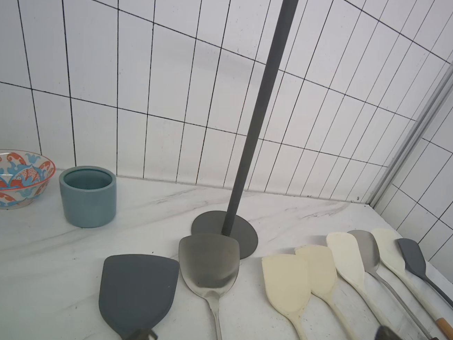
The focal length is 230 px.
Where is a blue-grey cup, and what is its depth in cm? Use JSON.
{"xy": [77, 179], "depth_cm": 37.9}
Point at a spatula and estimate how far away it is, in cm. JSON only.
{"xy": [283, 267], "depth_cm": 39.7}
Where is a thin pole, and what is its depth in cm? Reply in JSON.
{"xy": [256, 125], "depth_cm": 35.9}
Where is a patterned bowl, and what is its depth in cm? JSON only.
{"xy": [1, 179], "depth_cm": 37.9}
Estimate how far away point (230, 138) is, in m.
0.596
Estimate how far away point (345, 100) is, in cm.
63.4
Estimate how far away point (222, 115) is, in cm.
55.9
